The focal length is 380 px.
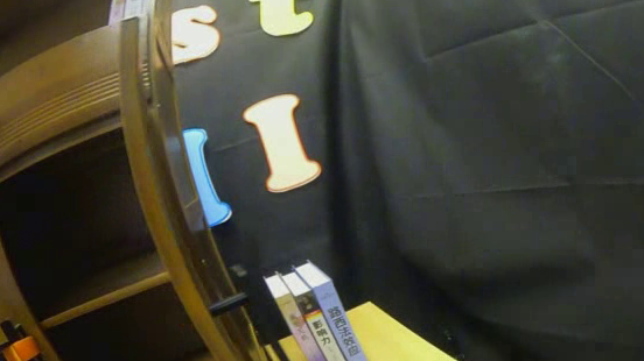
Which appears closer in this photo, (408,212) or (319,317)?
(319,317)

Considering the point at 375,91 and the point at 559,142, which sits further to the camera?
the point at 375,91

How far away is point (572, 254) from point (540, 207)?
11.7 centimetres

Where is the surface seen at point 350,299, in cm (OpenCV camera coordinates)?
(7.6, 42.8, 114.2)

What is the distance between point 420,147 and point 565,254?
439 mm

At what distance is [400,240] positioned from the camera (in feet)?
3.142

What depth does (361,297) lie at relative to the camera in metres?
1.146

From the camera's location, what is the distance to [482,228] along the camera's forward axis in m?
0.720

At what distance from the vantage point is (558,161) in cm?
55.5

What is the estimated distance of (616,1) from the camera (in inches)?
15.96

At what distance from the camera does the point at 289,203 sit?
1.126m

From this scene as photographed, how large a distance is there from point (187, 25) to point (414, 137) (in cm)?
86.7

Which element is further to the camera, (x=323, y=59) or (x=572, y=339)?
(x=323, y=59)

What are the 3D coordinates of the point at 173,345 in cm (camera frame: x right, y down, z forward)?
(-38.9, 39.8, 75.9)

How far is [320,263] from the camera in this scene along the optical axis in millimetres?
1133

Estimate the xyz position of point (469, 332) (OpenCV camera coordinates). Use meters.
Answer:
(0.395, 0.490, 0.910)

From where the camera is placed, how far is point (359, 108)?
3.595 feet

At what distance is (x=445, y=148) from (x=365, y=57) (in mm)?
423

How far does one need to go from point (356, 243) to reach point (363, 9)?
2.709 ft

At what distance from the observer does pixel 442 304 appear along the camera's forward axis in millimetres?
980

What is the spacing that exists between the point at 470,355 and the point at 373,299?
0.363 metres
